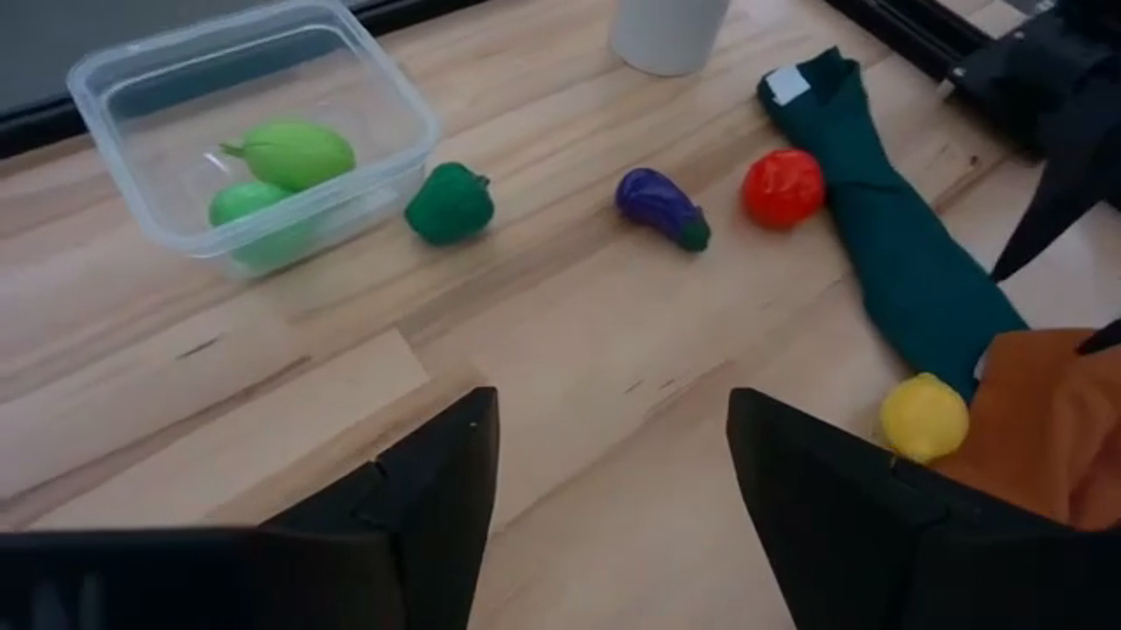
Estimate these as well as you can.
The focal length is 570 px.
Give the yellow lemon's coordinates in the camera frame, in inches, with axes x forward, y left, z up. (12.6, -8.0, -2.0)
